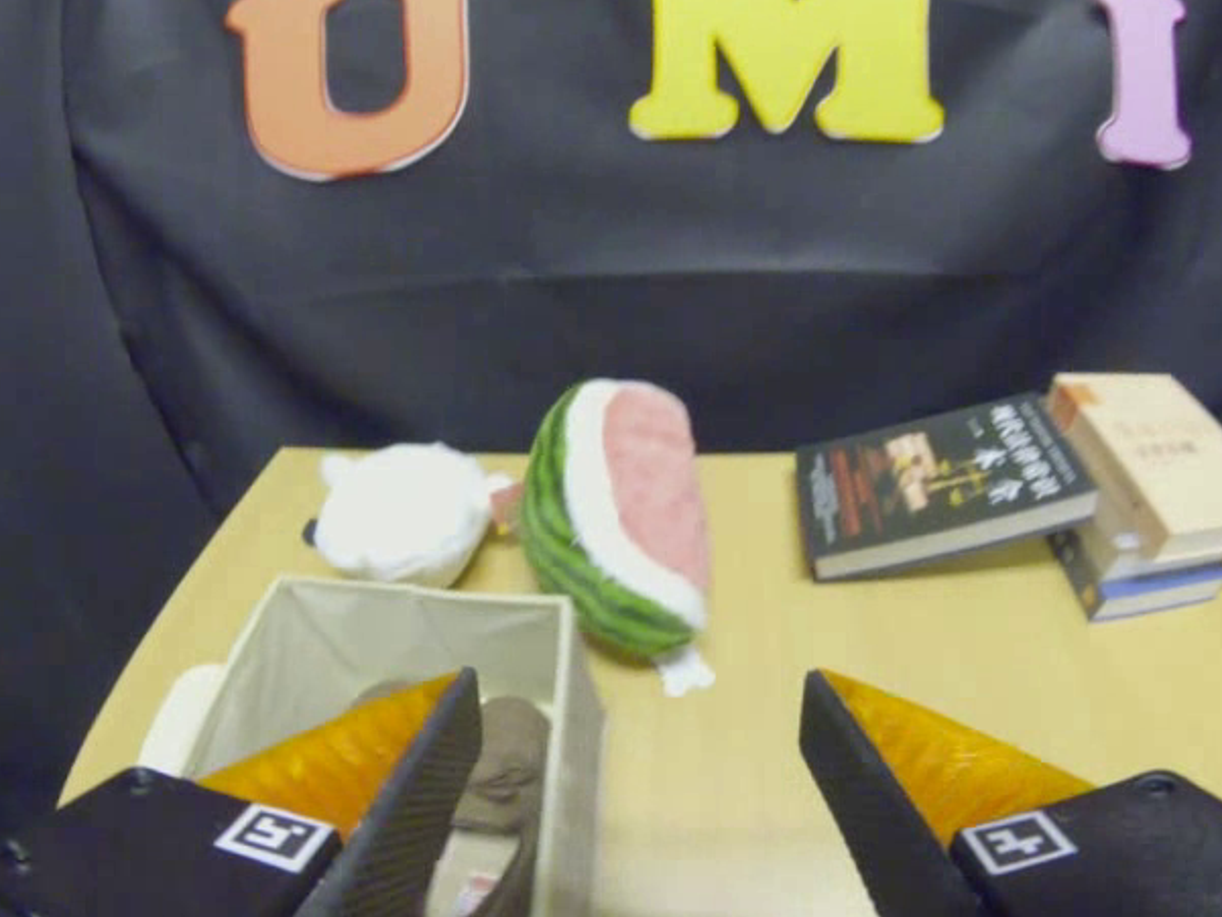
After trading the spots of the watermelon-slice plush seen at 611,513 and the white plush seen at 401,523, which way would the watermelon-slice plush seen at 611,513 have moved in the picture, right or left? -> left
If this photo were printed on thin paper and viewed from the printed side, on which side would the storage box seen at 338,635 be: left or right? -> left
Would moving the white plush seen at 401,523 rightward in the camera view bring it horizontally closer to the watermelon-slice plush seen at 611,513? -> yes
